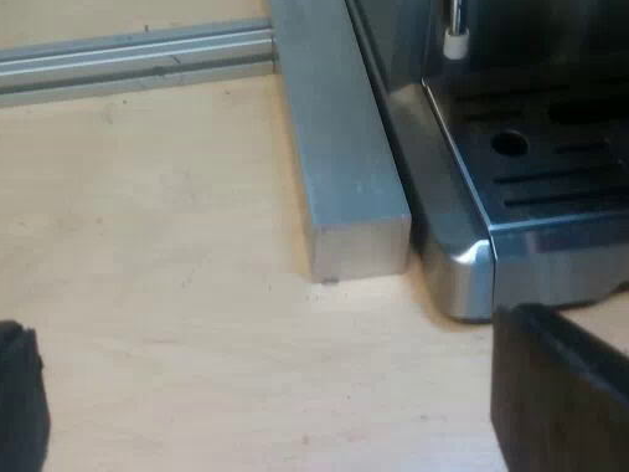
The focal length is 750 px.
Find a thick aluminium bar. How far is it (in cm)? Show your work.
Location: (227, 50)
Endpoints: (49, 45), (55, 99)
Span in pixels = sqrt((55 - 49)**2 + (99 - 45)**2) = 54 px
True span ~ 4.0 cm
Distance from the camera = focal length * true span / span in pixels = 750 * 4.0 / 54 = 55.6 cm
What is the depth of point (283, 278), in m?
0.422
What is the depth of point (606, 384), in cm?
8.9
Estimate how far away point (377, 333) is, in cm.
39.4
